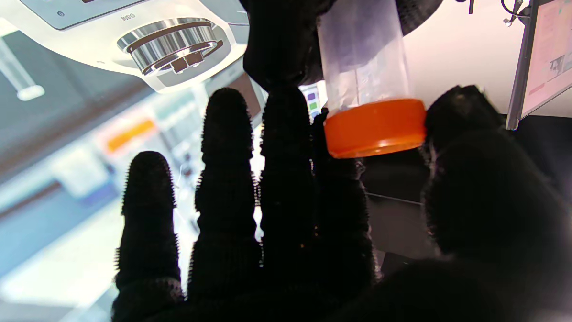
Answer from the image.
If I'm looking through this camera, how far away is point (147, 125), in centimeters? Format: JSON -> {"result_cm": 60.8}
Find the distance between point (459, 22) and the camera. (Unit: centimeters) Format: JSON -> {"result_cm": 291.9}
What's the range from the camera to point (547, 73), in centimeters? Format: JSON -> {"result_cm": 72.0}
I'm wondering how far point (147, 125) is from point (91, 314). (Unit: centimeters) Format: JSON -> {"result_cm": 41.6}
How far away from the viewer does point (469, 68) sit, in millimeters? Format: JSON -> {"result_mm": 3114}
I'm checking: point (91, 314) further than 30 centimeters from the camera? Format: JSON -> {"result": true}
